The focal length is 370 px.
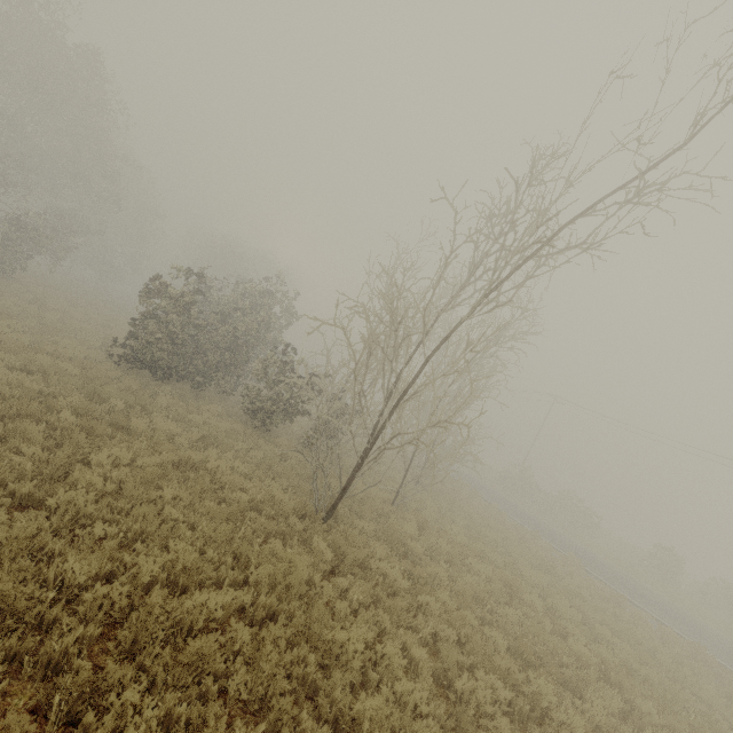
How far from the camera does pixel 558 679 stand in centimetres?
739

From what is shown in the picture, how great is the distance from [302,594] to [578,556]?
861 inches

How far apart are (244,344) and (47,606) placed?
13.7m

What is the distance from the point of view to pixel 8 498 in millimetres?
5406

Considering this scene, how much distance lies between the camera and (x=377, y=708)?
14.9ft

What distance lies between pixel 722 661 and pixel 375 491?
1540cm

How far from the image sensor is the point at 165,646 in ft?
15.1

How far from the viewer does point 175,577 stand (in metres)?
5.52

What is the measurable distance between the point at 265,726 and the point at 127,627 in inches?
75.4

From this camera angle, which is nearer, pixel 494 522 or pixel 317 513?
pixel 317 513

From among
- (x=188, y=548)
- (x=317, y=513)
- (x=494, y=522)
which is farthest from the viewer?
(x=494, y=522)

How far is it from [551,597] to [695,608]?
1987 centimetres

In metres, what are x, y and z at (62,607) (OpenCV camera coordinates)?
(-3.71, 2.94, 4.47)

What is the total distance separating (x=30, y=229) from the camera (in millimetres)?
21156

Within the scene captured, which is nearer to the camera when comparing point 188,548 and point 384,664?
point 384,664

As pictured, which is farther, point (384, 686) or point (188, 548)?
point (188, 548)

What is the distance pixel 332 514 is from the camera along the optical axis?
1008cm

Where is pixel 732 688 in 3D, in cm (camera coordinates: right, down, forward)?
(1121, 988, 1123)

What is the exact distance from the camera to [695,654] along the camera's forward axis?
13.4 meters

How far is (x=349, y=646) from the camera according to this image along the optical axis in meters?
5.27

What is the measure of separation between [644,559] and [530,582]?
25.5 meters

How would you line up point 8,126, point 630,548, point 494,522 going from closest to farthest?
point 494,522 < point 8,126 < point 630,548
